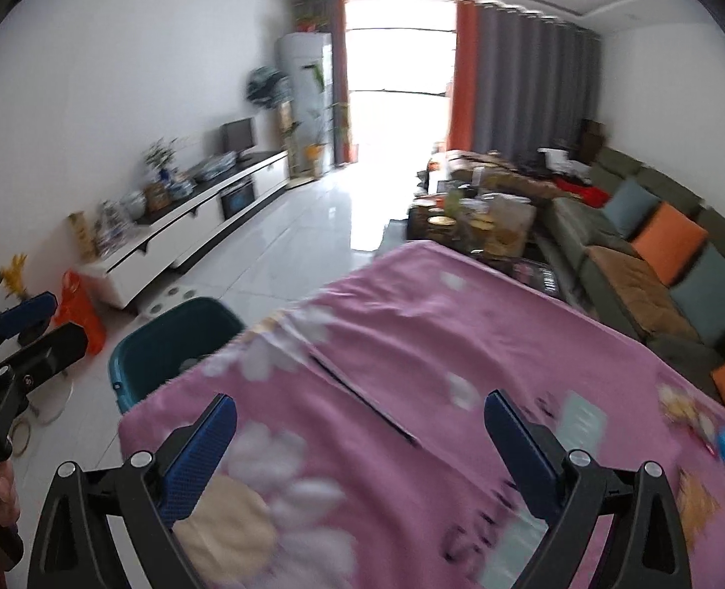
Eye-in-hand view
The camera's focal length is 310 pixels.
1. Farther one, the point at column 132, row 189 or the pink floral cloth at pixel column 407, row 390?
The point at column 132, row 189.
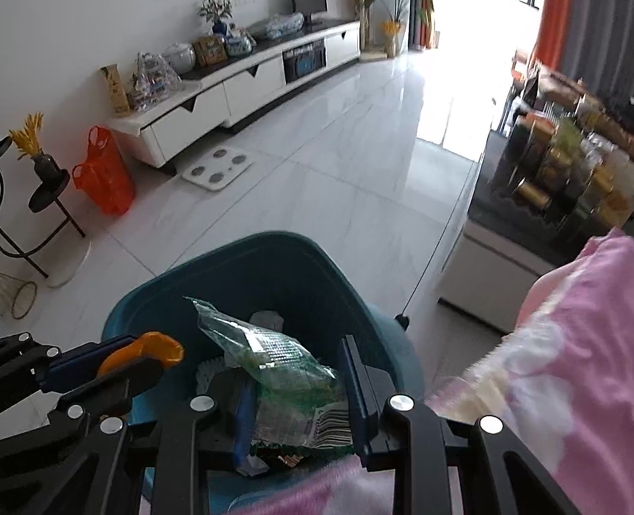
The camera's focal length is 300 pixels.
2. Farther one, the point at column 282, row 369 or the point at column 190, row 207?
The point at column 190, row 207.
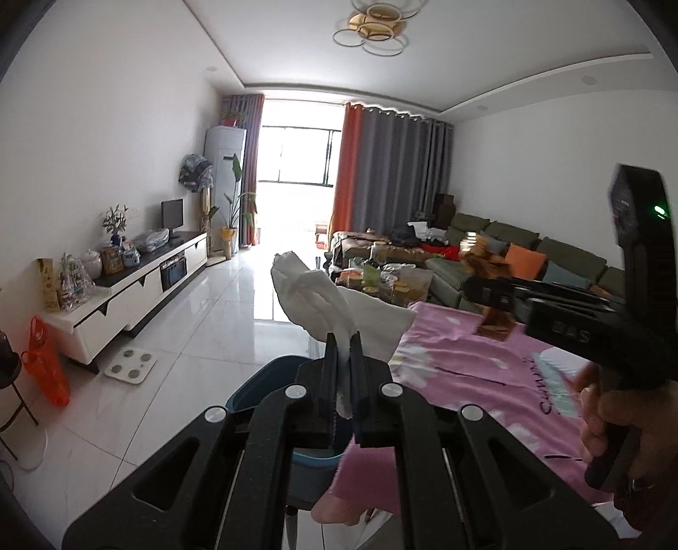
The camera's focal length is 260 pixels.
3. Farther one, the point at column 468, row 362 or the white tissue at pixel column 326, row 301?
The point at column 468, row 362.
